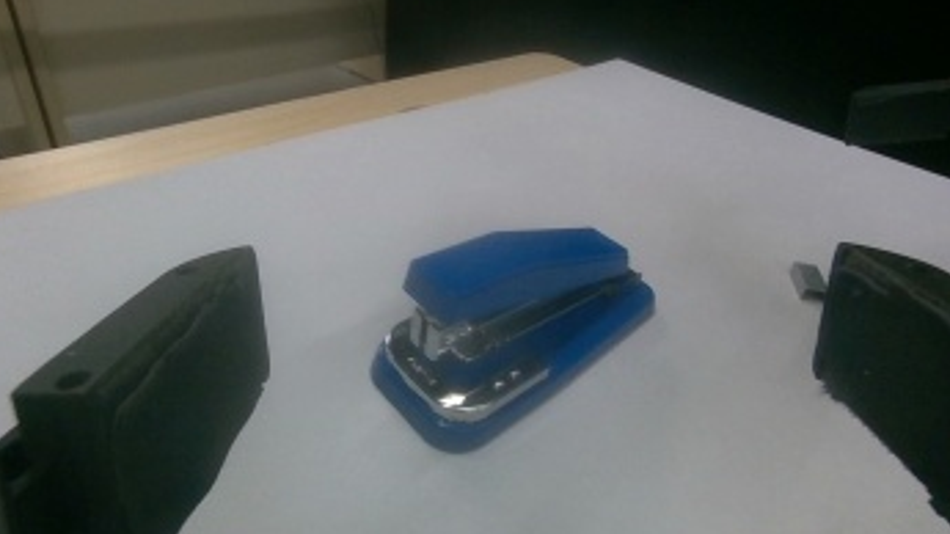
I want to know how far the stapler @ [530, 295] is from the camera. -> Around 22.3 cm.
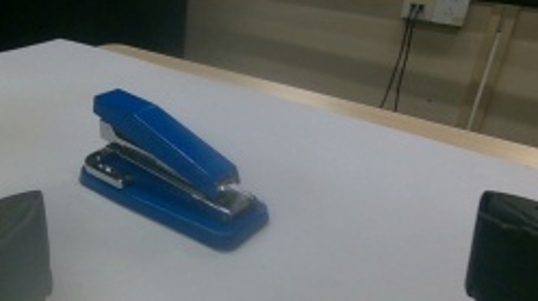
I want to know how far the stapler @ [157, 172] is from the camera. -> Around 30.2 cm.
